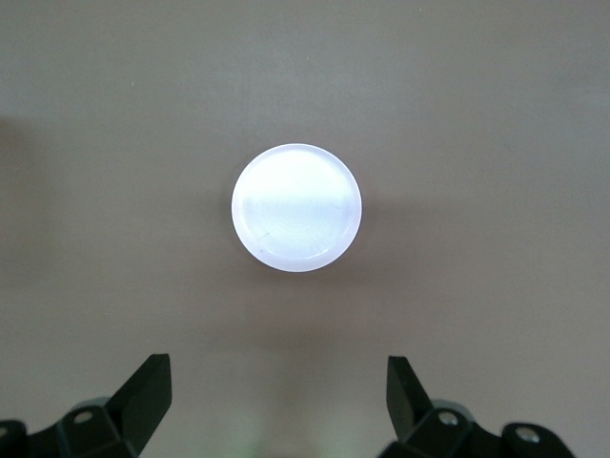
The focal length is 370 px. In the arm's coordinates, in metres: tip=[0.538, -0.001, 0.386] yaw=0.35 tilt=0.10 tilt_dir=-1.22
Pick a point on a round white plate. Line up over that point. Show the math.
Round white plate: at (297, 202)
Spot straight below the gripper: (297, 216)
Gap right in the picture ~ 0.002 m
Gap up in the picture ~ 0.021 m
Picture right, in the arm's axes = (cos(yaw), sin(yaw)) = (cos(0.35), sin(0.35)) = (0.939, 0.343)
Picture up, in the arm's axes = (-sin(yaw), cos(yaw)) = (-0.343, 0.939)
Move = gap right * picture right + gap up * picture up = 0.002 * (0.939, 0.343) + 0.021 * (-0.343, 0.939) = (-0.005, 0.020) m
New position = tip + move = (0.538, -0.001) + (-0.005, 0.020) = (0.533, 0.019) m
Distance to move = sqrt((-0.005)**2 + 0.020**2) = 0.021 m
Lined up to begin with (within 0.02 m)? 0.021 >= 0.02, so no
